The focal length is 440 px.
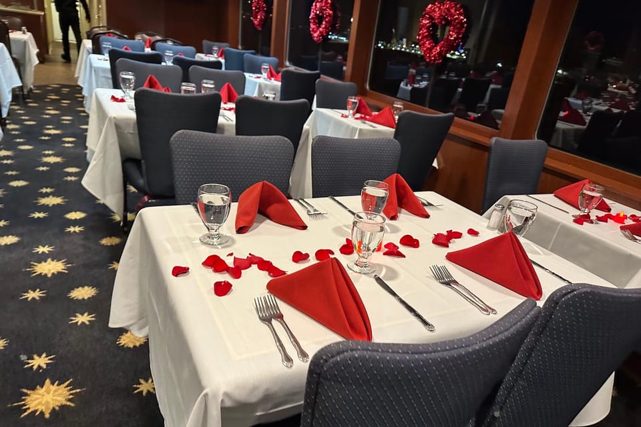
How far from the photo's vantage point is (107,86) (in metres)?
4.12

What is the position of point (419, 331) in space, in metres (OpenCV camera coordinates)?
(0.20, 0.24, 0.87)

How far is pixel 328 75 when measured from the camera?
5.61 metres

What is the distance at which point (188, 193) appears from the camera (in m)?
1.54

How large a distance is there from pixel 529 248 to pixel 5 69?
194 inches

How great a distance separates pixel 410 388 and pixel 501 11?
3.44 meters

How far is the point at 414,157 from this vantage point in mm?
2703

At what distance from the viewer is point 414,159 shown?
8.91 feet

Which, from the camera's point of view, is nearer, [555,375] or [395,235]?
[555,375]

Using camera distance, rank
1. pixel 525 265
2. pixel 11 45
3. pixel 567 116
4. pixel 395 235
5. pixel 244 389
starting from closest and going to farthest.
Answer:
pixel 244 389 → pixel 525 265 → pixel 395 235 → pixel 567 116 → pixel 11 45

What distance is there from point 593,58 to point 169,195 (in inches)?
105

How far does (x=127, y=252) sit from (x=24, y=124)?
13.7 feet

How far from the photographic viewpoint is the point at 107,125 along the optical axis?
2.19 meters

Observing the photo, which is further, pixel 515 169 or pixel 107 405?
pixel 515 169

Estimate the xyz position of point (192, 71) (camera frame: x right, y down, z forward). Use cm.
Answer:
(-97, -107, 329)

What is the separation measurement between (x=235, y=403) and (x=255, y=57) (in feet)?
17.1

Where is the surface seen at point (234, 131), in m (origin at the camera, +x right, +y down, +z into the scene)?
(-0.49, -0.47, 2.51)

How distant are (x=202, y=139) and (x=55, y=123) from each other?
3.98 metres

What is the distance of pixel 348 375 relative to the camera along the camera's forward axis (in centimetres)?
51

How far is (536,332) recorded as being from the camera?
70cm

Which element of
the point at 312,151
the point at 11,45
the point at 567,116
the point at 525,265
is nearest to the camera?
the point at 525,265

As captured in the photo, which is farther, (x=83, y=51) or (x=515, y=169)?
(x=83, y=51)

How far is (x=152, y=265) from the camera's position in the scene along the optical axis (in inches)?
41.9
